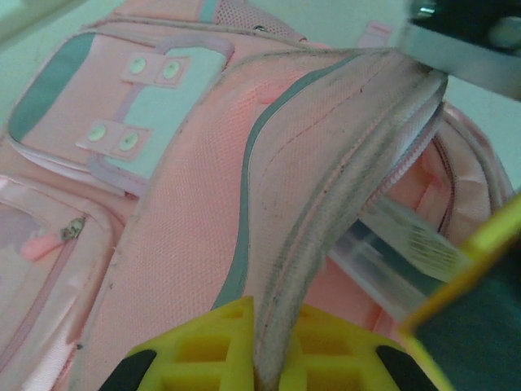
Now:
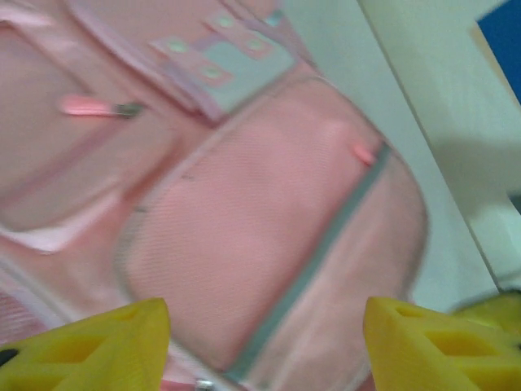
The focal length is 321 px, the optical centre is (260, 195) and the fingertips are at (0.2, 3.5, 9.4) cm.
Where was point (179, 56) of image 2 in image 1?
[100, 143]
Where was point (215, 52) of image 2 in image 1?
[135, 110]
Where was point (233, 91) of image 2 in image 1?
[155, 151]
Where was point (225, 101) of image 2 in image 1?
[146, 166]
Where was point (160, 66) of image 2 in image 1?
[86, 166]
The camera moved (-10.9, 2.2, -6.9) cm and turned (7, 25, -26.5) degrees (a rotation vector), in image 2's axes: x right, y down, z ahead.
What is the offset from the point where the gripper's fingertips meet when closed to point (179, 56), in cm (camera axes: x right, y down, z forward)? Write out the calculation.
Same point in image 1: (100, 143)
Lens distortion: small
With the camera's turn undone = (100, 143) rotated by (-7, -25, 26.5) degrees = (-71, 42)
Shift in x = -71 - 179 = -250 px
Pixels from centre = -71 - 260 = -331 px
Depth = (focal length * move right - pixels from centre * move ahead) / shift = (321 * (-10.9) - (-331) * (-6.9)) / (-250) = (-3498.9 - 2283.9) / (-250) = -5782.8 / (-250) = 23.1 cm
Right of the camera = (x - centre x) * depth / focal length = (179 - 260) * 23.1 / 321 = -5.8 cm
Down from the camera = (y - centre y) * depth / focal length = (56 - 195) * 23.1 / 321 = -10.0 cm
Offset = (right, down, depth) - fingertips = (-5.8, -10.0, 23.1) - (0.2, 3.5, 9.4) = (-6.0, -13.5, 13.7) cm
Between the fingers? no
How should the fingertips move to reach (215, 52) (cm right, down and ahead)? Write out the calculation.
Same point in image 1: (135, 110)
Lens distortion: small
With the camera's turn undone = (135, 110) rotated by (-7, -25, 26.5) degrees = (6, 38)
Shift in x = 6 - 215 = -209 px
Pixels from centre = 6 - 260 = -254 px
Depth = (focal length * move right - pixels from centre * move ahead) / shift = (321 * (-10.9) - (-254) * (-6.9)) / (-209) = (-3498.9 - 1752.6) / (-209) = -5251.5 / (-209) = 25.1 cm
Right of the camera = (x - centre x) * depth / focal length = (215 - 260) * 25.1 / 321 = -3.5 cm
Down from the camera = (y - centre y) * depth / focal length = (52 - 195) * 25.1 / 321 = -11.2 cm
Offset = (right, down, depth) - fingertips = (-3.5, -11.2, 25.1) - (0.2, 3.5, 9.4) = (-3.7, -14.7, 15.7) cm
Between the fingers? no
